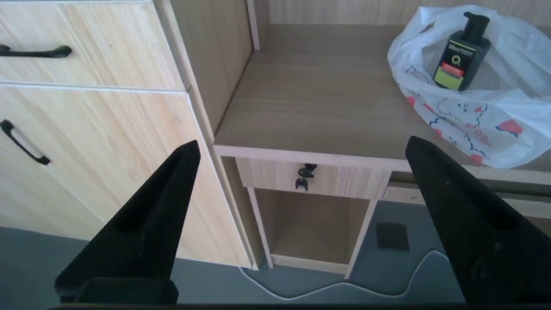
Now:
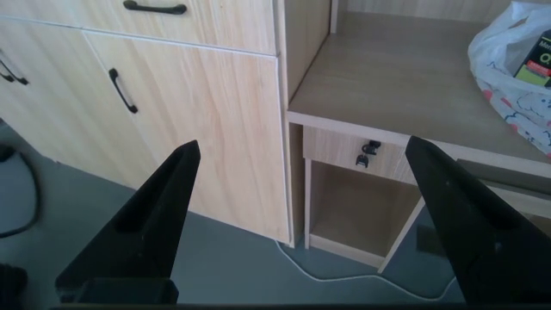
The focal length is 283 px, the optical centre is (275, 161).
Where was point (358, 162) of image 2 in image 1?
[297, 185]
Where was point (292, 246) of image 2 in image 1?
[255, 269]
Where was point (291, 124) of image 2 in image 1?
[222, 157]
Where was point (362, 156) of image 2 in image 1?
[300, 179]
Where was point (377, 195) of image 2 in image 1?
[333, 201]
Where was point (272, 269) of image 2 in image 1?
[238, 298]
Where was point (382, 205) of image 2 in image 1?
[339, 210]
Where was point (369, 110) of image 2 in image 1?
[299, 132]
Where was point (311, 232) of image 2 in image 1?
[272, 252]
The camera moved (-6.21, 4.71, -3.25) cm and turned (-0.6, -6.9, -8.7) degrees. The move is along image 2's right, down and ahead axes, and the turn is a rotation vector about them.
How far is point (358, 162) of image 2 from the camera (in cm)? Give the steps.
In image 1: (297, 185)
Lens distortion: small
With the camera's turn undone = (297, 185) rotated by (0.6, 6.9, 8.7) degrees = (328, 188)
Shift in x = 328 - 358 = -30 px
Pixels from centre = 328 - 275 = 53 px
Depth = (focal length * move right - pixels from centre * move ahead) / shift = (283 * (-6.21) - 53 * (-3.25)) / (-30) = (-1757.43 - (-172.25)) / (-30) = -1585.18 / (-30) = 52.8 cm
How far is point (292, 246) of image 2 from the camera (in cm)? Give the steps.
In image 1: (255, 269)
Lens distortion: small
With the camera's turn undone = (255, 269) rotated by (0.6, 6.9, 8.7) degrees = (273, 263)
Shift in x = 273 - 292 = -19 px
Pixels from centre = 273 - 275 = -2 px
Depth = (focal length * move right - pixels from centre * move ahead) / shift = (283 * (-6.21) - (-2) * (-3.25)) / (-19) = (-1757.43 - 6.5) / (-19) = -1763.93 / (-19) = 92.8 cm
